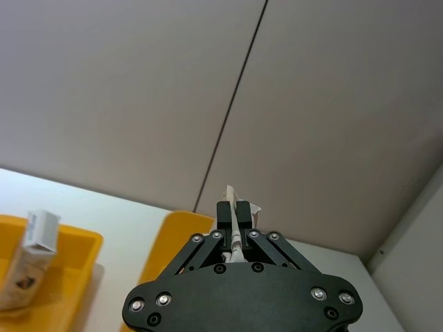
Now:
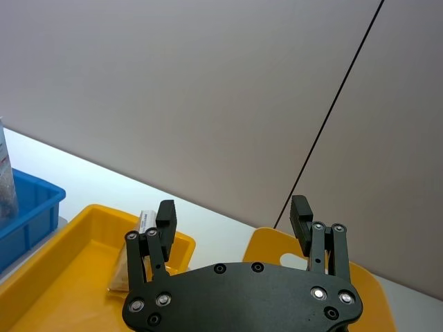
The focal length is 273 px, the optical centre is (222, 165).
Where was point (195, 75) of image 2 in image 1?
[89, 50]
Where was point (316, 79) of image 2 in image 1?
[221, 55]
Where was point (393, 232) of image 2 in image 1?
[303, 201]
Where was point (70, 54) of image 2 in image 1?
out of view
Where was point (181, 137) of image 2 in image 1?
[81, 122]
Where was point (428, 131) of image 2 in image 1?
[325, 105]
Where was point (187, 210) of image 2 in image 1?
[98, 202]
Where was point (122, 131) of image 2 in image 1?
[6, 119]
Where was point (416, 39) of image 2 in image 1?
[309, 16]
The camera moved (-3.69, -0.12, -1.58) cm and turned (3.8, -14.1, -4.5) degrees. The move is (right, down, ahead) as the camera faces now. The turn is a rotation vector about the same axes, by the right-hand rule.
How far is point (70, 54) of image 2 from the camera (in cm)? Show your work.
In image 1: out of view, so can't triangulate
Depth by eye ≈ 53.1 cm
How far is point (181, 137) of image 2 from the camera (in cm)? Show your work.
In image 1: (81, 122)
Lens distortion: small
Corrected for the turn = (81, 122) rotated by (-3.8, 14.1, 4.5) degrees = (161, 136)
Shift in x = 161 - 181 = -20 px
Pixels from centre = 161 - 222 = -61 px
Depth = (focal length * move right - pixels from centre * move ahead) / shift = (273 * (-3.69) - (-61) * (-1.58)) / (-20) = (-1007.37 - 96.38) / (-20) = -1103.75 / (-20) = 55.2 cm
